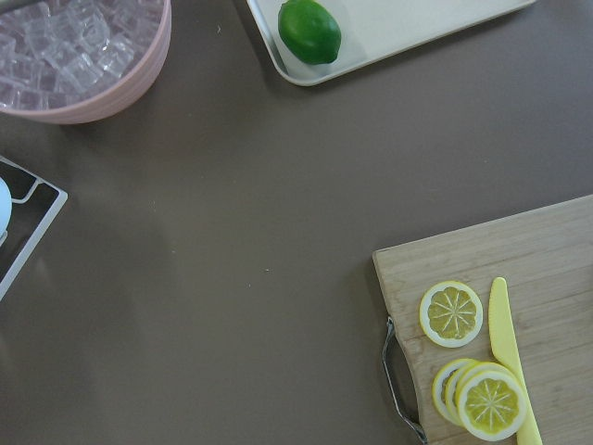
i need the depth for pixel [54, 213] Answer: 40.2 cm
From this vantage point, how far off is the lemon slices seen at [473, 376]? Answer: 36.5 cm
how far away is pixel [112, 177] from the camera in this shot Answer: 41.1 cm
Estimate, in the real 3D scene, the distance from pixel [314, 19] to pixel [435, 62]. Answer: 13.6 cm
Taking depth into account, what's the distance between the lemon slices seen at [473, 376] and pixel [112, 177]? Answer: 37.2 cm
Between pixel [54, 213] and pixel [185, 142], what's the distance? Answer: 13.9 cm
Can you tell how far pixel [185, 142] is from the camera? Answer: 41.8 cm
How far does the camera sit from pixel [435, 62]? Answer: 43.8 cm
